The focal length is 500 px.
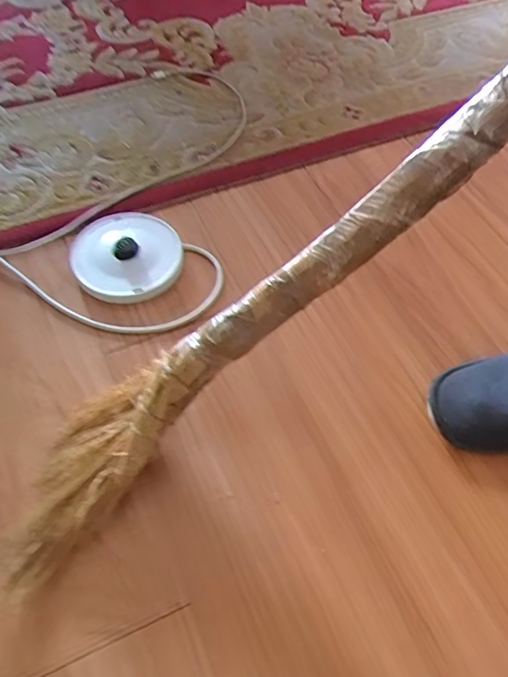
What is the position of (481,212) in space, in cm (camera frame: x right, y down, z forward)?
(33.9, -18.8, 75.0)

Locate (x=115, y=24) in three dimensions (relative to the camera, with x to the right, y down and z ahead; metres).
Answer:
(-0.286, -0.649, 1.039)

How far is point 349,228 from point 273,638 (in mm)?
383

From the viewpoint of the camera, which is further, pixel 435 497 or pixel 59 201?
pixel 59 201

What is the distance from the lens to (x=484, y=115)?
380mm

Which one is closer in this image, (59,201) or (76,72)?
(59,201)

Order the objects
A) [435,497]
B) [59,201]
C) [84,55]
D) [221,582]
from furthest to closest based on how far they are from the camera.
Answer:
1. [84,55]
2. [59,201]
3. [435,497]
4. [221,582]

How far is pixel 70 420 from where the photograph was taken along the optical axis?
571 millimetres

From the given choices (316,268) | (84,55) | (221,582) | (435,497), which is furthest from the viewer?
(84,55)

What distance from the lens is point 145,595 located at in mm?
483

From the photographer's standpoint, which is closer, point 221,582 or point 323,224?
point 221,582

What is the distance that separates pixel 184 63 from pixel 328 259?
71.3 cm

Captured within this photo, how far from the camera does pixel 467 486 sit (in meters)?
0.563

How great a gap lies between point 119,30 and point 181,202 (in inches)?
20.60

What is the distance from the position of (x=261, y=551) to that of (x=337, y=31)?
1.009m

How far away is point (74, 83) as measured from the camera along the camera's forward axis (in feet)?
2.993

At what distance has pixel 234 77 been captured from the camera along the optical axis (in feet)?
3.130

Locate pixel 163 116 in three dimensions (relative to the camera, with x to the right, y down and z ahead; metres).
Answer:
(-0.156, -0.385, 0.872)

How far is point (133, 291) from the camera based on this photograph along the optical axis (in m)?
0.658

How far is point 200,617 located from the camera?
0.477 m

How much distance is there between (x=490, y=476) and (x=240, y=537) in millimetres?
289

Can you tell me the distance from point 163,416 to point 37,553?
0.175 metres

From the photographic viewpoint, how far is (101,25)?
40.75 inches
